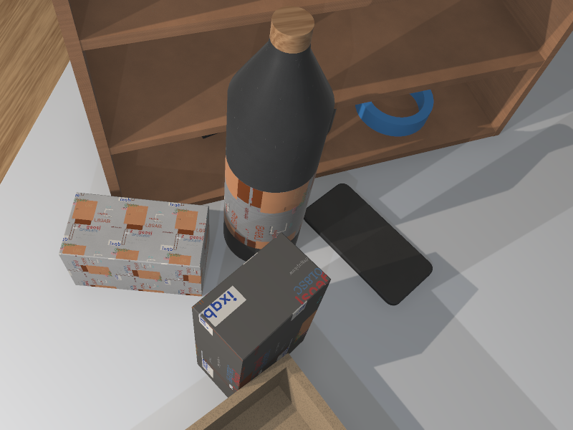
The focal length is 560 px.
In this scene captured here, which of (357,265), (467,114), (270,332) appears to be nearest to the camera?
(270,332)

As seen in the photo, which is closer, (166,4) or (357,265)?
(166,4)

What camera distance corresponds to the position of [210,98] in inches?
22.29

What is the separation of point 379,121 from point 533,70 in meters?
0.189

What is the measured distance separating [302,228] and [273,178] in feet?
0.630

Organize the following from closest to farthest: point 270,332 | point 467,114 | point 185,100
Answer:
point 270,332, point 185,100, point 467,114

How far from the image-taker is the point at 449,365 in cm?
60.5

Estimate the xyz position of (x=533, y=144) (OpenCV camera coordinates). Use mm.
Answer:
(338, -97, 773)

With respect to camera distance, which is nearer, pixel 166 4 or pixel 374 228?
pixel 166 4

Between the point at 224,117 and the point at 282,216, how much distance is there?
0.371 ft

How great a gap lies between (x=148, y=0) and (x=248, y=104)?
11.3cm

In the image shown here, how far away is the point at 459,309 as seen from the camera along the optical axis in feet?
2.094

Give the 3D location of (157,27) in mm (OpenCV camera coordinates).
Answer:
(-97, -141, 424)

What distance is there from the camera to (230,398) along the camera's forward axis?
491 millimetres

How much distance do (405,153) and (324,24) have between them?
199mm

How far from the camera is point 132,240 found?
1.807 ft

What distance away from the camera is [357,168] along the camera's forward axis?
71.9cm

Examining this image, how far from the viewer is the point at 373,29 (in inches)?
25.30

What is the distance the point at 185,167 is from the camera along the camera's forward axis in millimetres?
680

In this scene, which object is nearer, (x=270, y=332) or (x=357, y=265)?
(x=270, y=332)

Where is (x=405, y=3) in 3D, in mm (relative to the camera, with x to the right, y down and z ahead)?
(142, -251, 670)

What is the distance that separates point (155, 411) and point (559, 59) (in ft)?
2.499

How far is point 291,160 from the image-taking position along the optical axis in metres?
0.464
